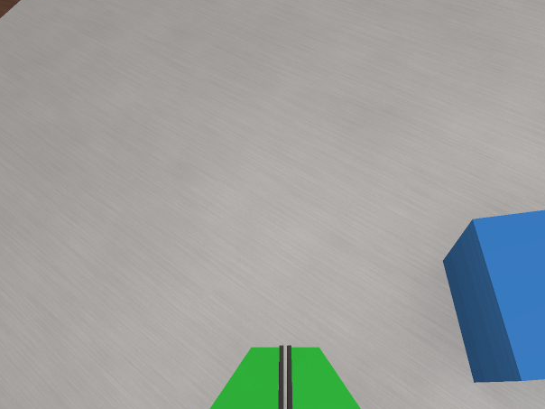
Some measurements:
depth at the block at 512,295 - 9.7 cm
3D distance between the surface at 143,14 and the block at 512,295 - 22.6 cm
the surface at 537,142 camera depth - 15.4 cm
